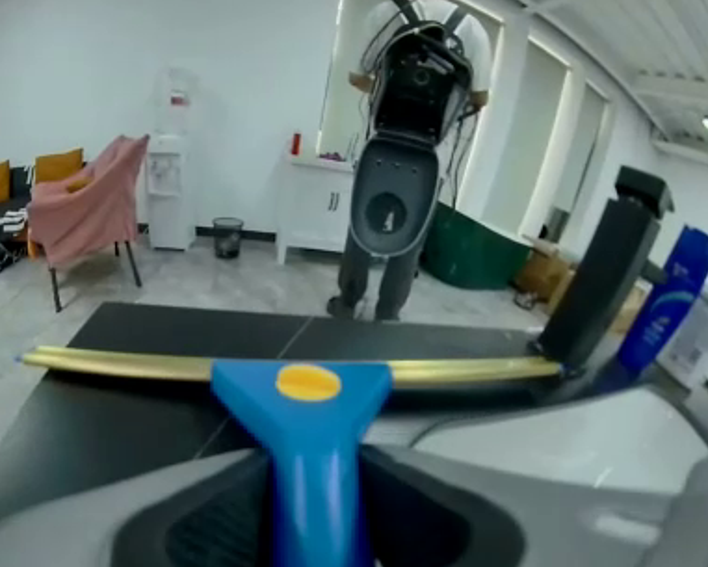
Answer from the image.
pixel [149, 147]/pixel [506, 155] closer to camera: Pixel [149, 147].
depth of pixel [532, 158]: 278 cm.
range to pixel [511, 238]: 235 cm.
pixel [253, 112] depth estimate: 190 cm.
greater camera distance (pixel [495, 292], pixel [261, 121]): Pixel [495, 292].
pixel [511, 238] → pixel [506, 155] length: 100 cm.
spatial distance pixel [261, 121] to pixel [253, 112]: 9 cm.
